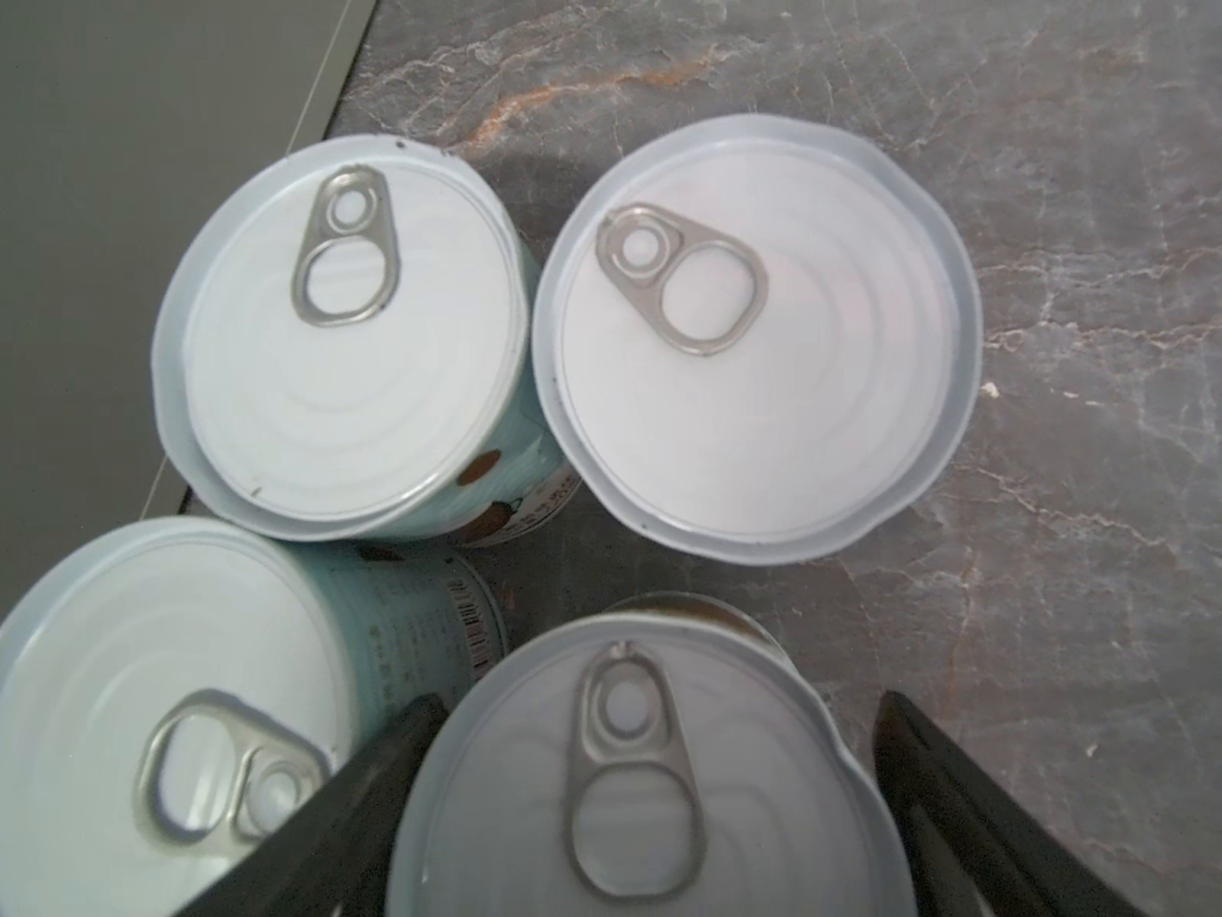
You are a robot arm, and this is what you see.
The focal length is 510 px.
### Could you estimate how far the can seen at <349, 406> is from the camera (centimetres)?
10

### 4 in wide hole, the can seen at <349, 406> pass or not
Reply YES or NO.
YES

